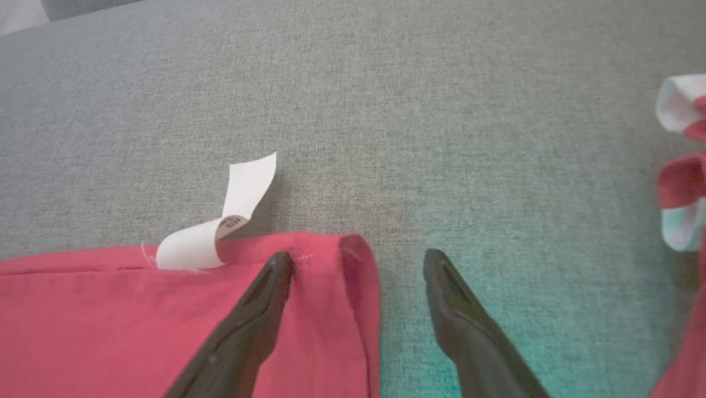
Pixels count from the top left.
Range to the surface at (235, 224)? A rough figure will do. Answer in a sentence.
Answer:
From the viewpoint of this photo, the surface at (235, 224) is 12 cm away.
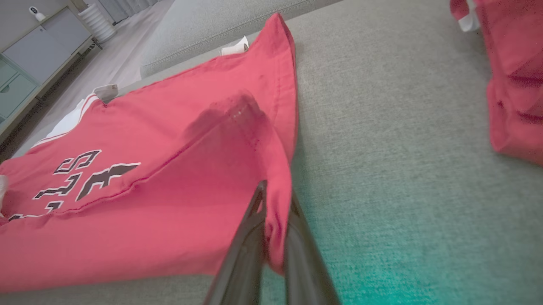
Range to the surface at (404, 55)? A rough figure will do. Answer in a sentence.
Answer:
From the viewpoint of this photo, the surface at (404, 55) is 15 cm away.
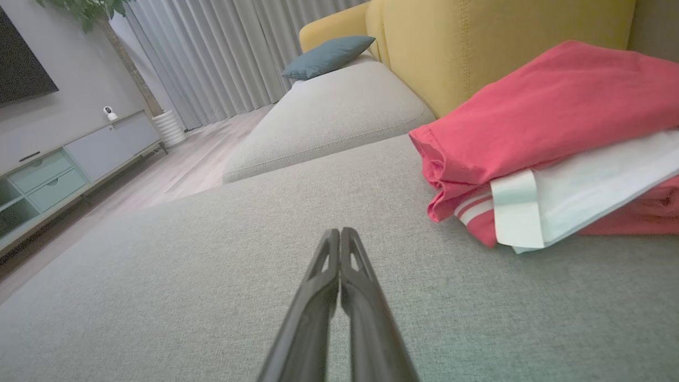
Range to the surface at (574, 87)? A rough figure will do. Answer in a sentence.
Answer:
From the viewpoint of this photo, the surface at (574, 87) is 20 cm away.
